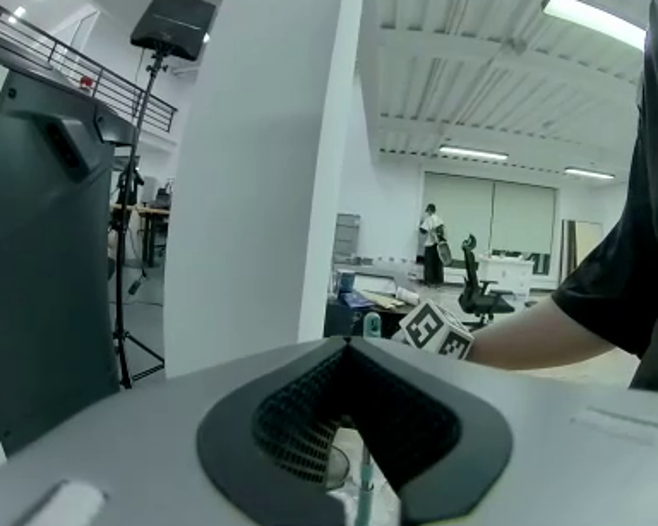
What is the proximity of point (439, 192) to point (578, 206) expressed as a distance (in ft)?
9.045

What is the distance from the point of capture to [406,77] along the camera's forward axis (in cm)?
237.5

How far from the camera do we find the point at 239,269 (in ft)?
1.181

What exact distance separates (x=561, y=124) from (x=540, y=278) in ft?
9.657

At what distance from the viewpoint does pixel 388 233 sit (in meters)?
5.172

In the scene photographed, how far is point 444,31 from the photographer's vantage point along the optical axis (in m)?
1.524

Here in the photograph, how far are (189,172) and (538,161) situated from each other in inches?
198.19

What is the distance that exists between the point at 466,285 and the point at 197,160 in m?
2.976

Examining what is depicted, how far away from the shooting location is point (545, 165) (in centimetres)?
333.8

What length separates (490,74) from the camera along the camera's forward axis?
193.5cm

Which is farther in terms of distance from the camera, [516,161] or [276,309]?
[516,161]

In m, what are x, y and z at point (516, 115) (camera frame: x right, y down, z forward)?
(2.540, -1.885, 2.594)

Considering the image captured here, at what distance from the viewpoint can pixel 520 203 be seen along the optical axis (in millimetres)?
3990

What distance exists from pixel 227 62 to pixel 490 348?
0.599 m

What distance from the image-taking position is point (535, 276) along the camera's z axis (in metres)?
4.203

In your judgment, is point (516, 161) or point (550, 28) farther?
point (516, 161)

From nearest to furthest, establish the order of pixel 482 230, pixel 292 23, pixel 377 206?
1. pixel 292 23
2. pixel 482 230
3. pixel 377 206

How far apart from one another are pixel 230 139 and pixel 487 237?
5102 mm

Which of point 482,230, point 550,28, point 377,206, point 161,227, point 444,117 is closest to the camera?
point 550,28

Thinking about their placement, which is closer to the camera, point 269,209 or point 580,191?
point 269,209

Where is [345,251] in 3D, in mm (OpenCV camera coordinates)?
(343, -249, 5459)

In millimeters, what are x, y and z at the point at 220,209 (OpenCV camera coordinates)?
(-158, -73, 353)

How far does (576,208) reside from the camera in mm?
3580
